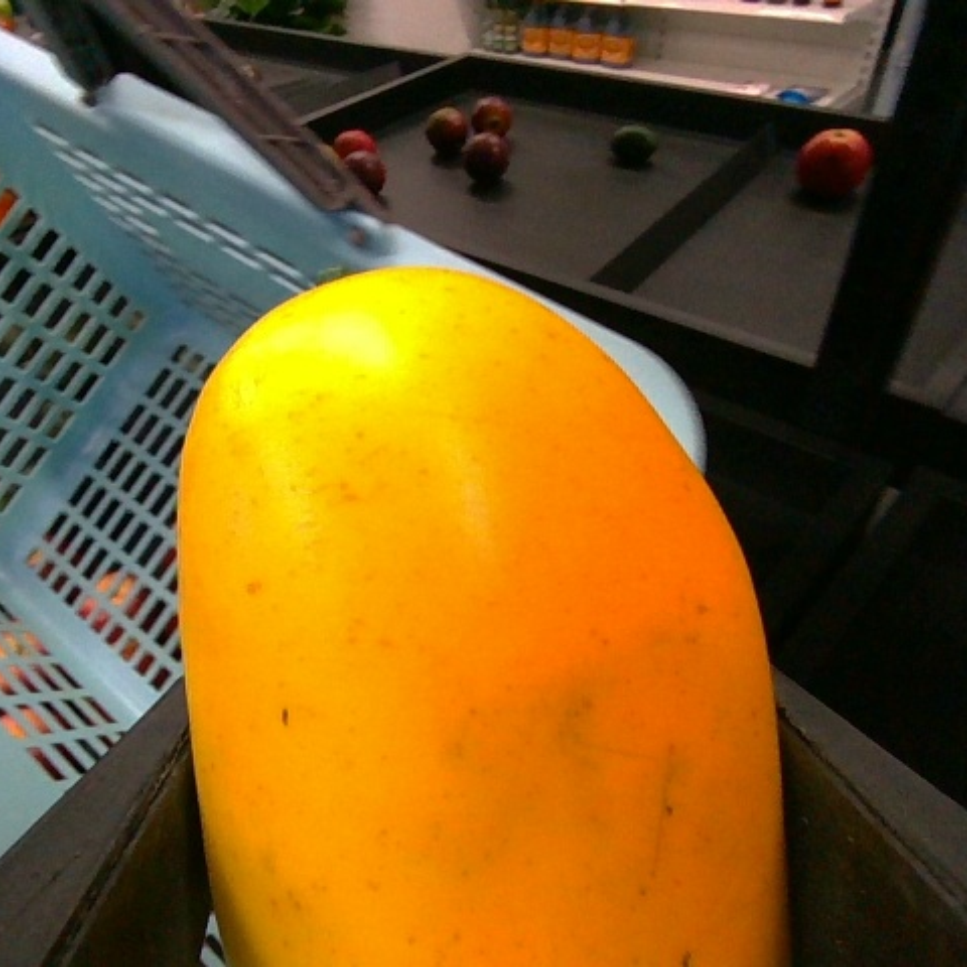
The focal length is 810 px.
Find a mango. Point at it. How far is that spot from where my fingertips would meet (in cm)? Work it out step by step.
Where the fingertips would meet: at (460, 673), depth ≈ 10.0 cm
Mango: at (480, 679), depth ≈ 6.5 cm
Ahead = object depth - fingertip depth = 6.5 - 10.0 = -3.5 cm
Right of the fingertips ≈ -0.1 cm
Down from the fingertips ≈ -0.7 cm
Distance = √(ahead² + right² + down²) = √((-3.5)² + (-0.1)² + (-0.7)²) = 3.6 cm
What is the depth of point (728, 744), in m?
0.072
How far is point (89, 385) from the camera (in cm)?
49.0
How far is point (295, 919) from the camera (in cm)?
6.7
